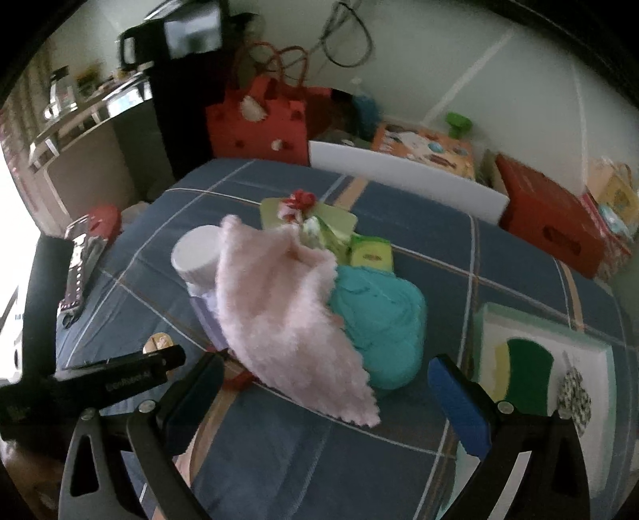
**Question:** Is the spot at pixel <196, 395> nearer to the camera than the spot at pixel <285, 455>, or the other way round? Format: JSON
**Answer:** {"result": "spot at pixel <196, 395>"}

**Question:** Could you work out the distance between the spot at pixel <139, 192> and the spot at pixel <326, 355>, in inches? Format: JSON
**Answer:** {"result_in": 37.3}

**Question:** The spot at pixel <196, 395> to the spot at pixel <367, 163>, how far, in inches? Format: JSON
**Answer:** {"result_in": 18.1}

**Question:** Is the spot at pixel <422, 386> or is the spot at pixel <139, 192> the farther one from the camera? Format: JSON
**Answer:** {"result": "spot at pixel <139, 192>"}

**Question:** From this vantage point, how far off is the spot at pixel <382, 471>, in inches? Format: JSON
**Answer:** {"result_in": 6.2}

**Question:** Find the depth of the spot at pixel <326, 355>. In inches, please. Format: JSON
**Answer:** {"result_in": 5.0}

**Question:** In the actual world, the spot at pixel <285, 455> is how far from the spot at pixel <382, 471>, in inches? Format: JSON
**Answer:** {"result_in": 3.3}

